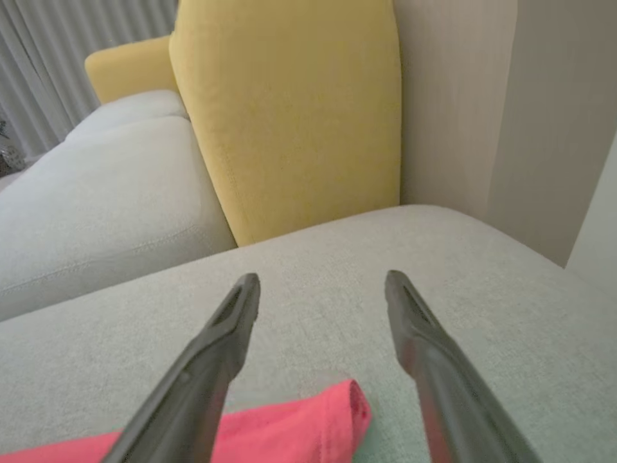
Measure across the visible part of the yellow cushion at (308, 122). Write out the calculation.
Real size: about 30.7 cm
Edge pixels: (192, 122), (400, 122)
Size in the image = 400 - 192 = 208 px
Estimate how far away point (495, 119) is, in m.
0.373
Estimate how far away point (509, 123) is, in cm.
37.1
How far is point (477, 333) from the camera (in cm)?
23.3
